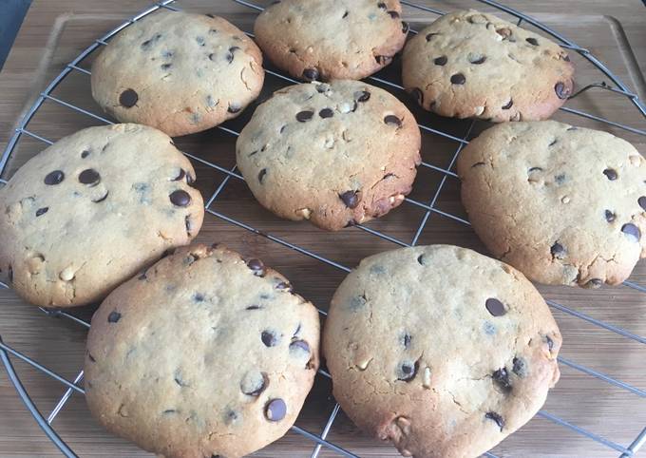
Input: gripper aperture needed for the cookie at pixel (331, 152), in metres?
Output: 0.090
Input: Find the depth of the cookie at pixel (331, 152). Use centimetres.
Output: 43.7
